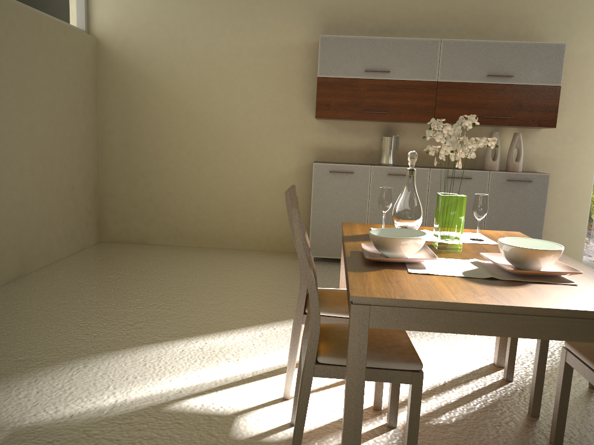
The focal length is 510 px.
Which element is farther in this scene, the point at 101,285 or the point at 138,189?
the point at 138,189

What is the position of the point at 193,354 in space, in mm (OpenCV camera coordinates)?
(-596, 763, 2961)

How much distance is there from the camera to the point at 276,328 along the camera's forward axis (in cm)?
342

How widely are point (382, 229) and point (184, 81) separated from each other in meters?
3.92

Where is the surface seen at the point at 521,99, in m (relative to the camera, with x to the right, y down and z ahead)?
(2.15, -1.18, 4.92)

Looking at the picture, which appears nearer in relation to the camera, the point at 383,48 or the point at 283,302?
the point at 283,302

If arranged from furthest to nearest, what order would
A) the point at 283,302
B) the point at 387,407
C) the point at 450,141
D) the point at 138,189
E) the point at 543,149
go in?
the point at 138,189 → the point at 543,149 → the point at 283,302 → the point at 387,407 → the point at 450,141

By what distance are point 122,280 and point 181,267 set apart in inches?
25.0

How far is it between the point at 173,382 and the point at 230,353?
0.45 m

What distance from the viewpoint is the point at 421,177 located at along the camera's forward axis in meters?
5.10

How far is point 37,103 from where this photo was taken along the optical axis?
173 inches

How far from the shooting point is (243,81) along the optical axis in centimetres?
540

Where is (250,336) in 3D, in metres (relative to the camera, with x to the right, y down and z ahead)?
(-0.30, 0.73, 3.26)

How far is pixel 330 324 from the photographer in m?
2.21

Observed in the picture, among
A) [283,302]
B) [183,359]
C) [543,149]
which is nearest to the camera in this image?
[183,359]

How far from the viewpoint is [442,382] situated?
2.75 m

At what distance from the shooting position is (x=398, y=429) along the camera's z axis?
7.50ft

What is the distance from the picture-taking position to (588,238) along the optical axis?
553 centimetres

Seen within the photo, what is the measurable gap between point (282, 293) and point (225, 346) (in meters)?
1.16

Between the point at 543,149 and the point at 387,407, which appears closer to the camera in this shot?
the point at 387,407

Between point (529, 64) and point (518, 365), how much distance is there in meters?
3.11

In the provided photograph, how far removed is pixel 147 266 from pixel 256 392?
2.63 m

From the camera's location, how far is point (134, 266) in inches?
189
